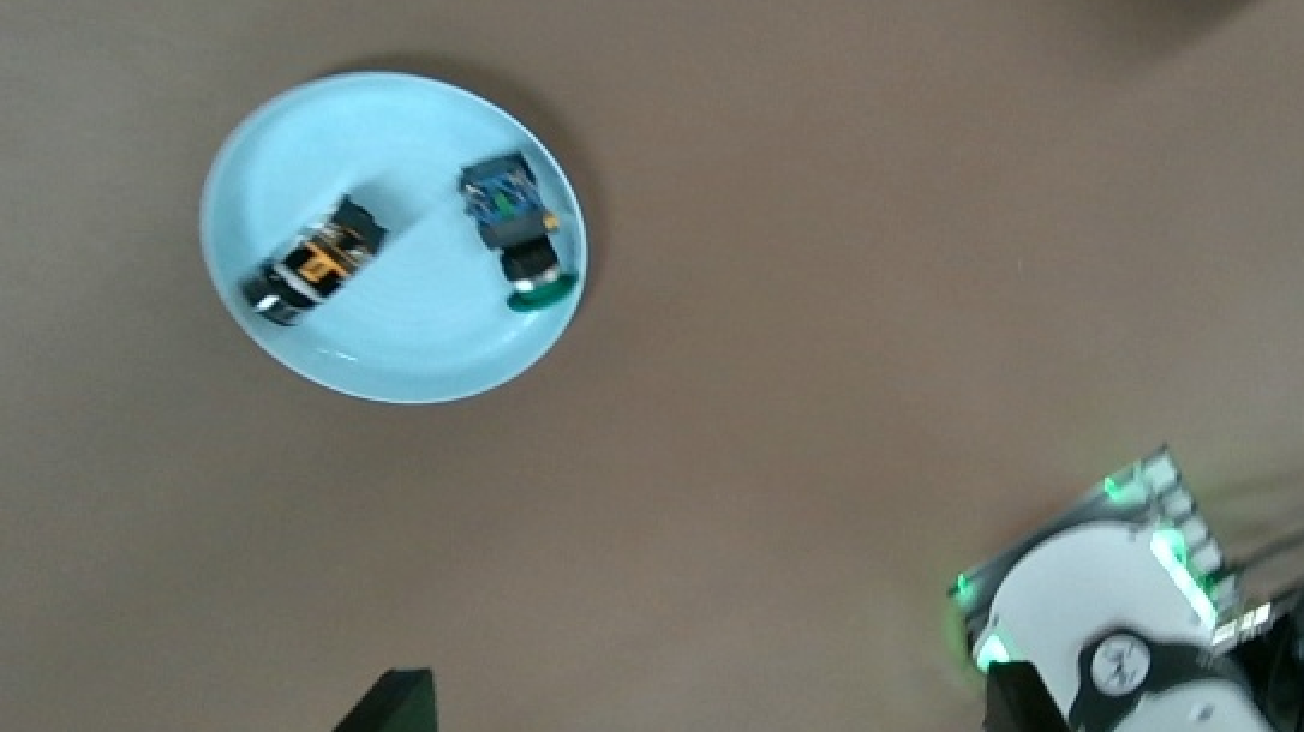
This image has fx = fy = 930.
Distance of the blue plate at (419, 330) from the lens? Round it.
The depth is 52 centimetres.

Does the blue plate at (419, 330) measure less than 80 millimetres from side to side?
Nope

